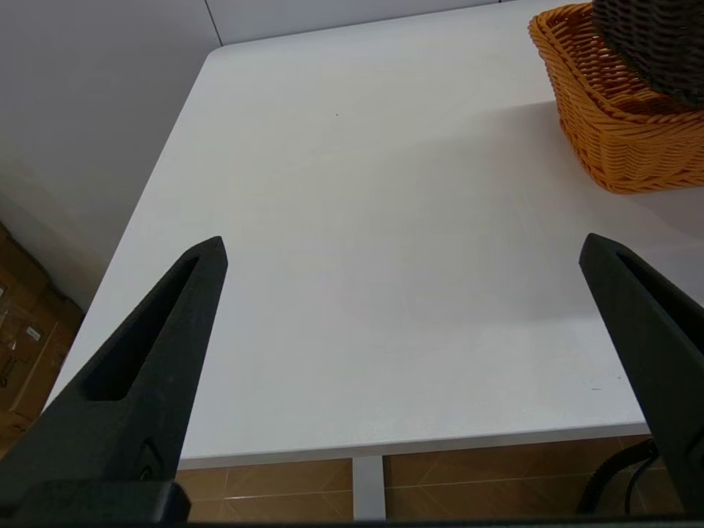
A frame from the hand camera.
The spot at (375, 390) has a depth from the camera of 29.6 cm.
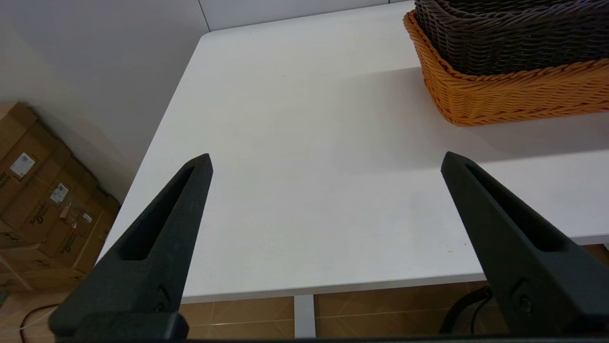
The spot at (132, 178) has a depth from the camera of 104.8 cm.
